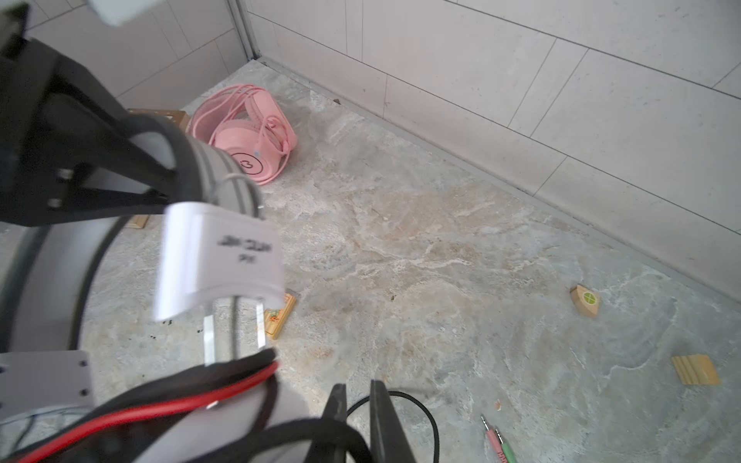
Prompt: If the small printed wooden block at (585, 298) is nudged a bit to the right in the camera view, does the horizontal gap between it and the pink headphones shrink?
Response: no

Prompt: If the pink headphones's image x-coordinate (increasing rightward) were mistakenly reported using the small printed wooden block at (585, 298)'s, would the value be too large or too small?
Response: too large

